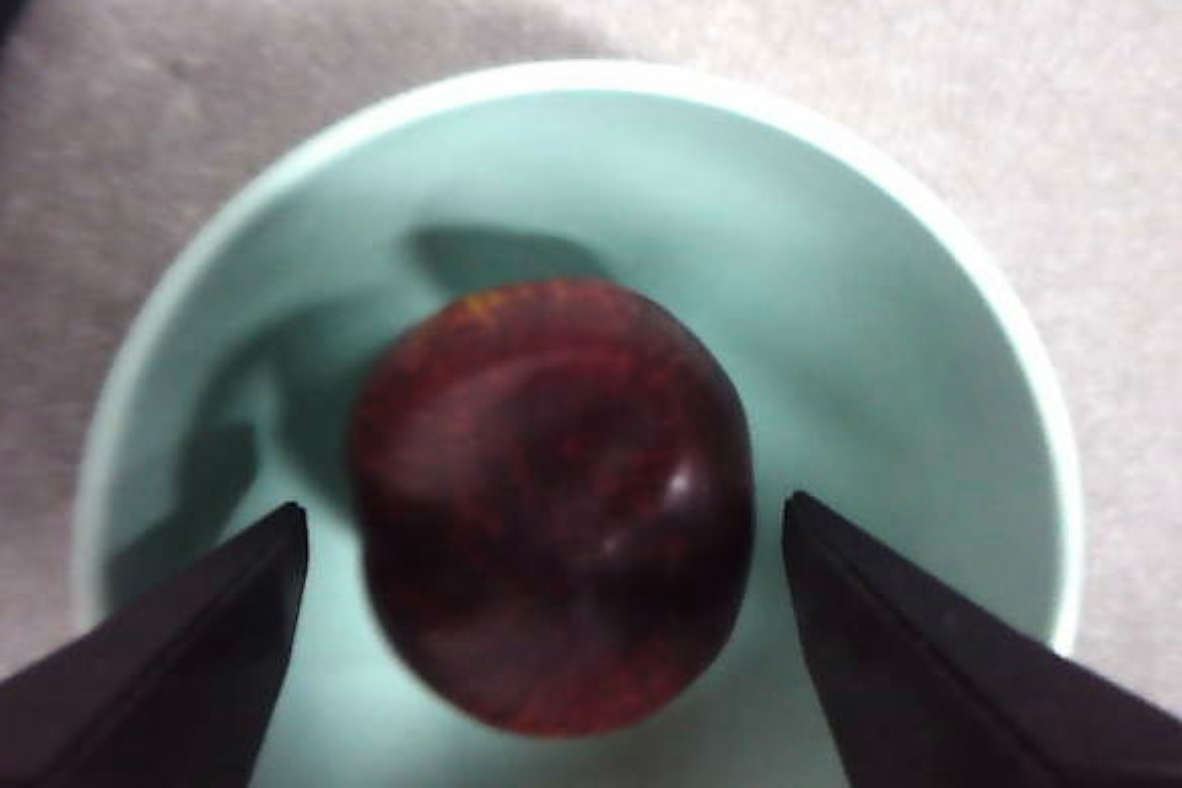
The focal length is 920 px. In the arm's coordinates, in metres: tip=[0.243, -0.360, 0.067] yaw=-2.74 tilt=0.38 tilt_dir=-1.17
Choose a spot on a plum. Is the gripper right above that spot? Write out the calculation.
Plum: pixel (553, 507)
Where the gripper would land: (556, 524)
Gap right in the picture ≈ -0.001 m
Gap up in the picture ≈ 0.006 m
Picture right, in the arm's axes = (cos(yaw), sin(yaw)) = (cos(-2.74), sin(-2.74)) = (-0.920, -0.391)
Picture up, in the arm's axes = (-sin(yaw), cos(yaw)) = (0.391, -0.920)
Move = gap right × picture right + gap up × picture up = -0.001 × (-0.920, -0.391) + 0.006 × (0.391, -0.920) = (0.003, -0.005) m
Target = tip + move = (0.243, -0.360) + (0.003, -0.005) = (0.246, -0.365) m
Length of the move = √(0.003² + (-0.005)²) = 0.006 m
Lined up (within 0.02 m)? 0.006 < 0.02, so yes
